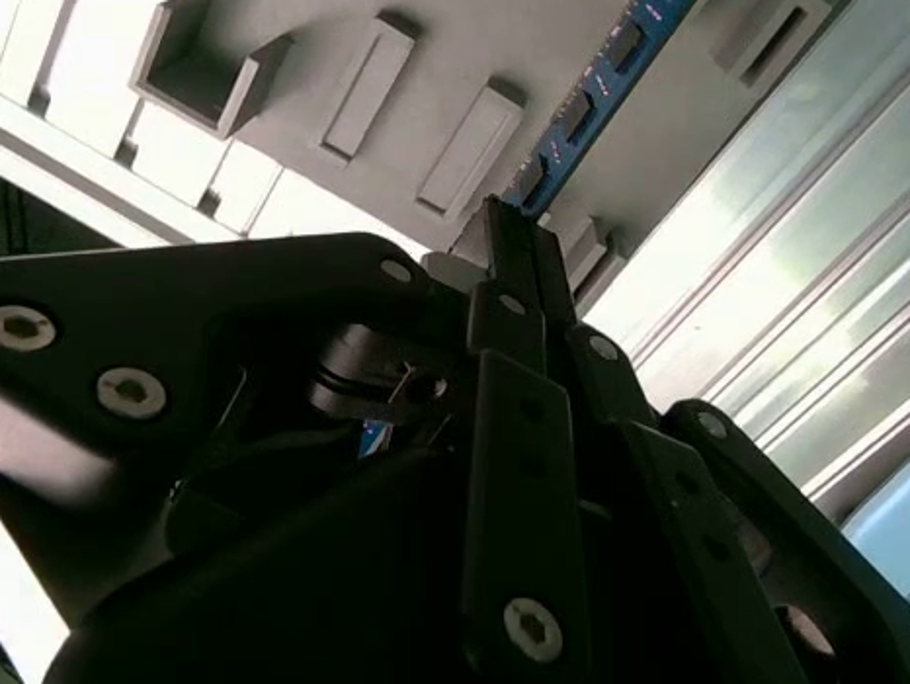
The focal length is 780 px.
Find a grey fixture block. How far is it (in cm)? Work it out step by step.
Pixel: (471, 151)
Endpoints: (432, 214), (509, 94)
Size in the image = sqrt((509 - 432)^2 + (214 - 94)^2) = 143 px
Physical size: about 5.6 cm
Distance = focal length * physical size / size in the image = 780 * 5.6 / 143 = 30.5 cm
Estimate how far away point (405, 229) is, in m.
0.323
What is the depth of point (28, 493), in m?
0.070
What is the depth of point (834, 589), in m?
0.099
